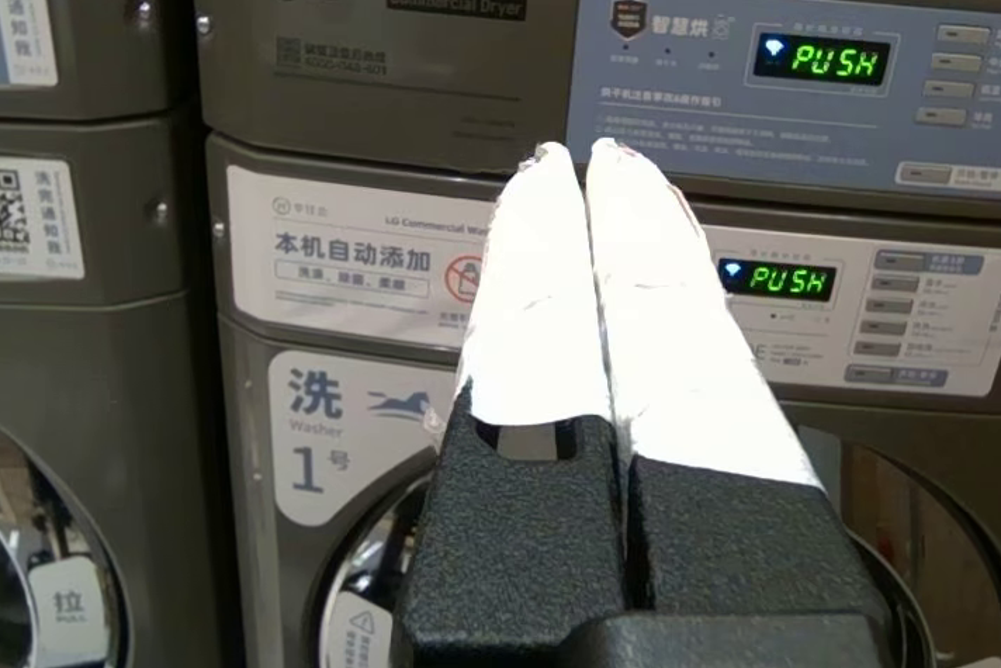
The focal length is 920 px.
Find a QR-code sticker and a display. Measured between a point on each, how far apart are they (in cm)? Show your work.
QR-code sticker: pixel (0, 210), depth ≈ 59.4 cm
Display: pixel (800, 58), depth ≈ 49.3 cm
Difference in the image plane ≈ 49.3 cm
Depth difference = 59.4 - 49.3 = 10.1 cm
Total distance = √(difference in the image plane² + depth difference²) = √(49.3² + 10.1²) = 50.3 cm
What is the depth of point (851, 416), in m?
0.592
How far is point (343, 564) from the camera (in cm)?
68.7
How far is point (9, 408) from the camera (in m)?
0.662
